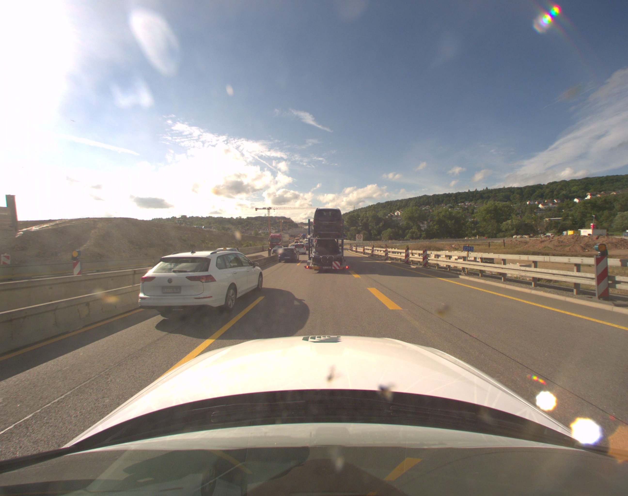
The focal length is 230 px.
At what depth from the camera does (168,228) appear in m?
36.4

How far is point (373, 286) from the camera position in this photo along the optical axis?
8.85 metres

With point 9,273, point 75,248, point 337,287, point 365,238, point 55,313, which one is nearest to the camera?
point 55,313

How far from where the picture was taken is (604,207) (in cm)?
597

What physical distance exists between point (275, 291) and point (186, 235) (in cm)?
3727

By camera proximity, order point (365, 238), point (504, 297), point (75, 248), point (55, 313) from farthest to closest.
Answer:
point (365, 238) > point (75, 248) > point (504, 297) > point (55, 313)

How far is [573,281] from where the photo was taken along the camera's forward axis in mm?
6626

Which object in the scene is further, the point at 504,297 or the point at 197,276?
the point at 504,297

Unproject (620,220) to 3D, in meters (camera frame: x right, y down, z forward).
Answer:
(7.42, -0.63, 5.77)

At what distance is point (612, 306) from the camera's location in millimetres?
5486

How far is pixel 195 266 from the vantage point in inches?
180

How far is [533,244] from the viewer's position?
68.2 meters

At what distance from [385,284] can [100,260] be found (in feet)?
61.9

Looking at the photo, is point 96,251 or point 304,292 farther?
point 96,251

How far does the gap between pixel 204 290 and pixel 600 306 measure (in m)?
9.10

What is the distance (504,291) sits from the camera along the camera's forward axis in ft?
25.2

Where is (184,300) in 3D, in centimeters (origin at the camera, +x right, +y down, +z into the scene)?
(-253, 100, 442)

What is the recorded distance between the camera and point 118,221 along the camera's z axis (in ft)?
89.0

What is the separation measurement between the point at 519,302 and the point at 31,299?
12213 millimetres

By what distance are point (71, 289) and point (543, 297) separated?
1327 cm

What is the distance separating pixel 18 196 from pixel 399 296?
102 feet

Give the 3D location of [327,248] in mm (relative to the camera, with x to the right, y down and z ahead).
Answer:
(578, 84, 14270)
